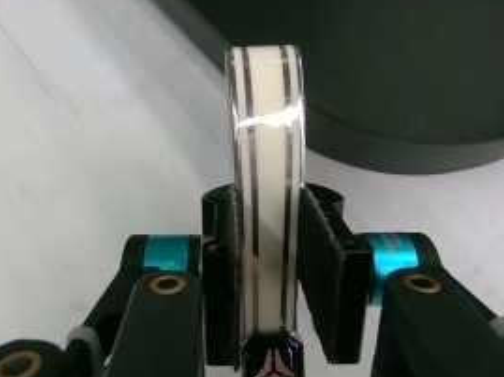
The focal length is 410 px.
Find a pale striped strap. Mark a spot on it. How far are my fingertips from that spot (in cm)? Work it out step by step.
Where the fingertips would meet: at (258, 227), depth ~ 11.2 cm
Pale striped strap: at (263, 68), depth ~ 9.0 cm
Ahead = object depth - fingertip depth = 9.0 - 11.2 = -2.2 cm
Right of the fingertips ~ -0.1 cm
Down from the fingertips ~ -3.7 cm
Straight-line distance = sqrt(ahead**2 + right**2 + down**2) = sqrt((-2.2)**2 + (-0.1)**2 + (-3.7)**2) = 4.3 cm
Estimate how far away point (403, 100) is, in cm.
15.3
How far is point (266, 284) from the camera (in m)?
0.097
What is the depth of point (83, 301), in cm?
14.5
